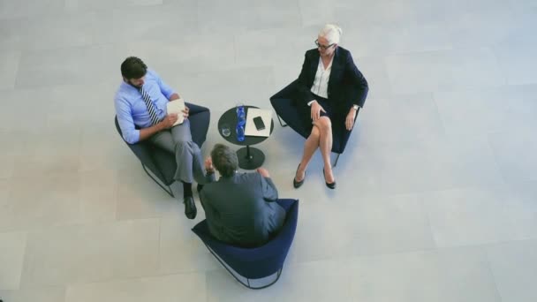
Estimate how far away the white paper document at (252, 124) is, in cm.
380.9
